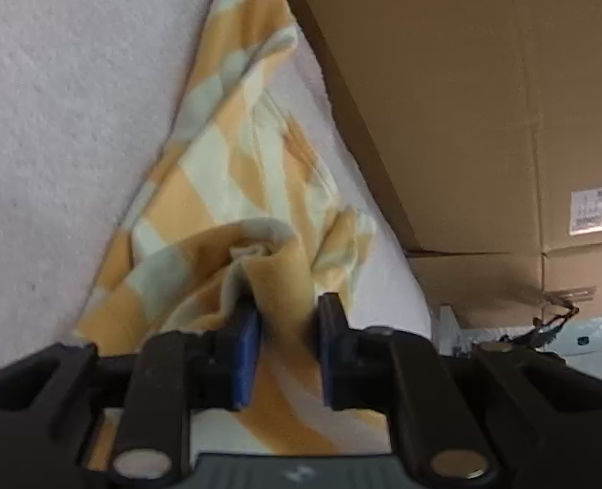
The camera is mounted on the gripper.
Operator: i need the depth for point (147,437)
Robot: 70 mm
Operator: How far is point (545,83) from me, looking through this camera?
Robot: 356 mm
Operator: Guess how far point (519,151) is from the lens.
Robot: 426 mm
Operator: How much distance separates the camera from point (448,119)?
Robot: 410 mm
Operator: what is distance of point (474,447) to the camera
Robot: 67 mm
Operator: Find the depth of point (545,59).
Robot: 337 mm
